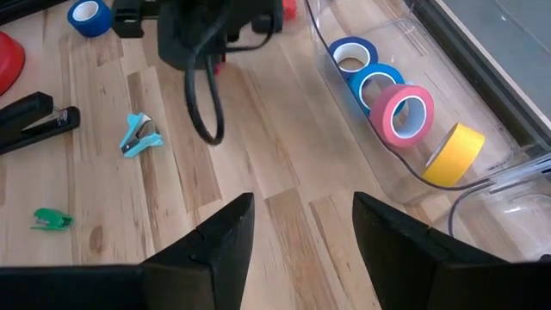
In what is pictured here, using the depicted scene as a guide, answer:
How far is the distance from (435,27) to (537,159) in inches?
7.61

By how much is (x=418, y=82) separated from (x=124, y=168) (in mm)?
379

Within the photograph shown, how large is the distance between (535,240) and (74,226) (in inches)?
19.26

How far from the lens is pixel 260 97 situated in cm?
36.4

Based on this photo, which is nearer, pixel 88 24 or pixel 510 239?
pixel 510 239

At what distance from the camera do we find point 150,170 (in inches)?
13.64

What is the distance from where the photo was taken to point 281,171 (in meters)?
0.322

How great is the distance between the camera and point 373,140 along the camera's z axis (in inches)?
12.56

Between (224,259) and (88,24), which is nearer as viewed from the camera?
(224,259)

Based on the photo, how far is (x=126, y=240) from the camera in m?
0.316

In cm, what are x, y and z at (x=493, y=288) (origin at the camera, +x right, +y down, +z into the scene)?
(3.5, 2.2, 4.5)

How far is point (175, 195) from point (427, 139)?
0.295 m

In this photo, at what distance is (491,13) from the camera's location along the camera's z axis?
35.6 cm

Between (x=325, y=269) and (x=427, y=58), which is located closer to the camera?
(x=325, y=269)

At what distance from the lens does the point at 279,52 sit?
388 mm

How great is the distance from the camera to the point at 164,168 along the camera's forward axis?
0.345m

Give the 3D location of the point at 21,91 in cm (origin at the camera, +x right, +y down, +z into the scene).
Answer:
(-39.8, -9.8, 42.9)
